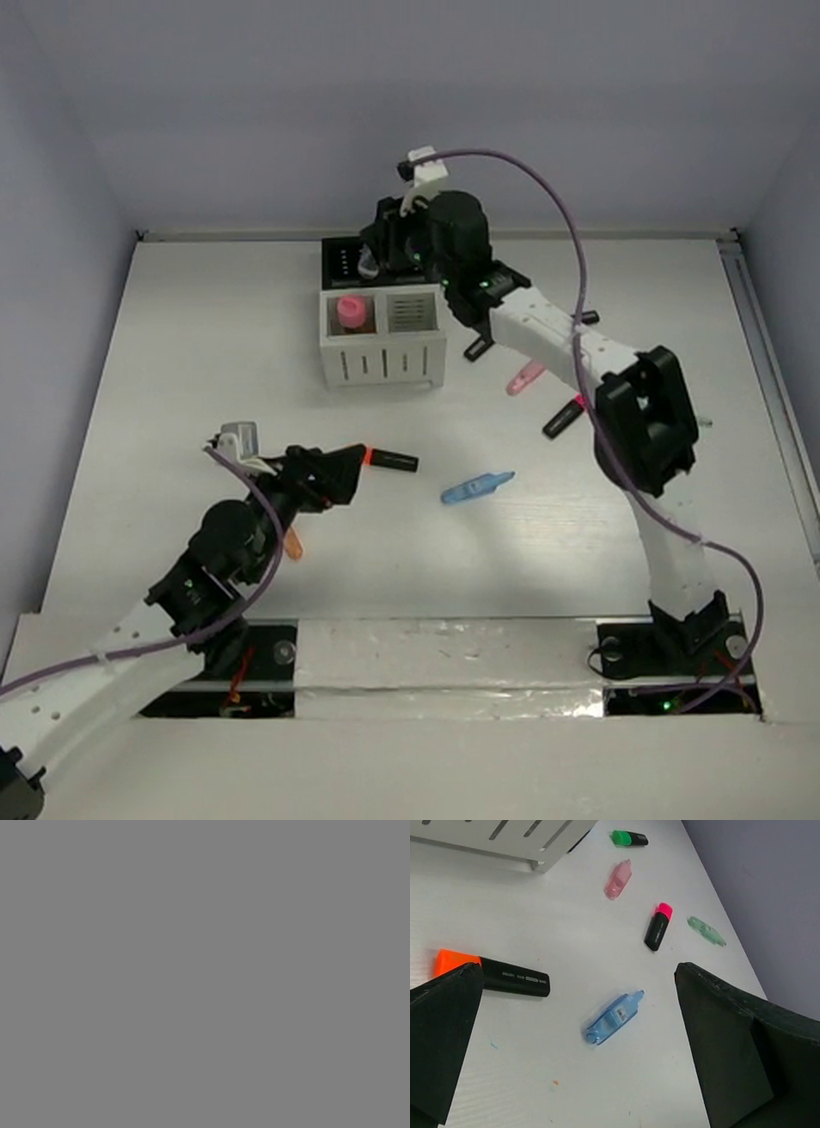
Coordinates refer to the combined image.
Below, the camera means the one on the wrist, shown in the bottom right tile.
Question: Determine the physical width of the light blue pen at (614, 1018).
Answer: Approx. 2.7 centimeters

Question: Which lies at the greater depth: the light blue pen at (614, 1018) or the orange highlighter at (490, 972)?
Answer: The light blue pen

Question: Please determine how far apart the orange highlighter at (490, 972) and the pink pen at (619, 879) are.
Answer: Approx. 28.0 centimeters

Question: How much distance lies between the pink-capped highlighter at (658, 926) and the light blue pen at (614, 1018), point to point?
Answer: Approx. 19.6 centimeters

